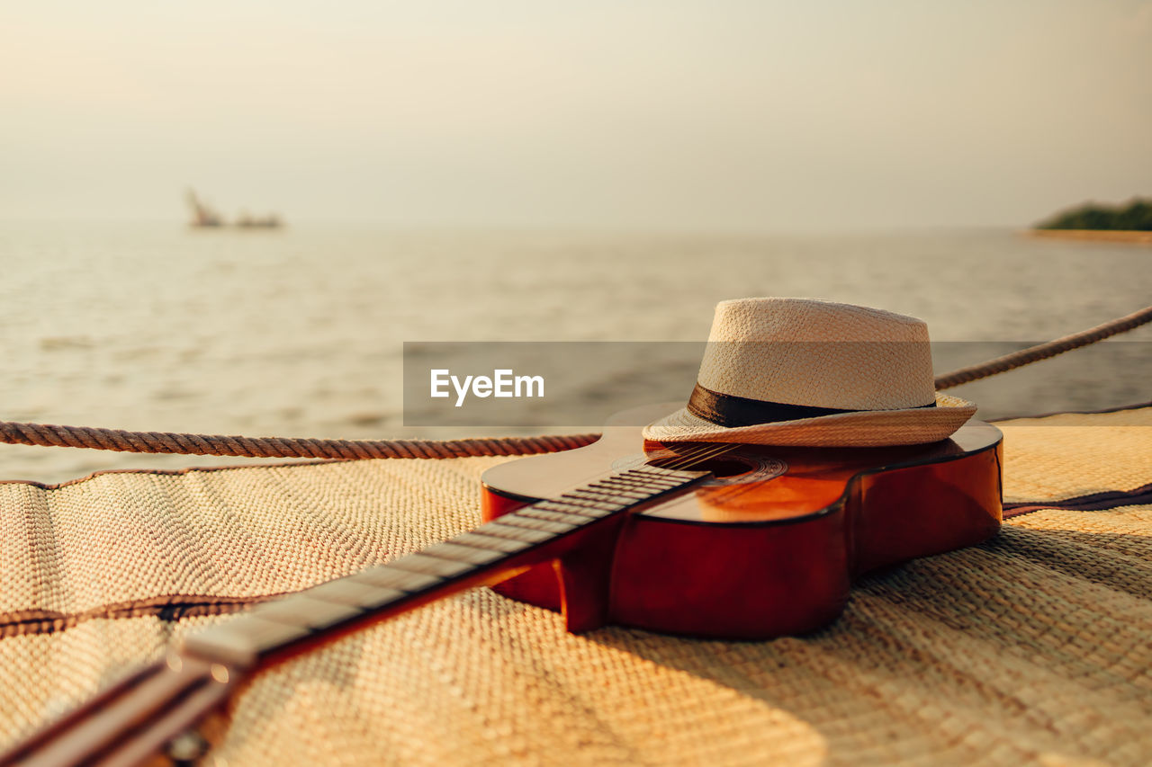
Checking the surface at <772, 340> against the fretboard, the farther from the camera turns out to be the surface at <772, 340>.
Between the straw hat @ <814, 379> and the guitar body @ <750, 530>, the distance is twenty-three centimetres.
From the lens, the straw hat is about ninety-three centimetres away.
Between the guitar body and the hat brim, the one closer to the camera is the guitar body.
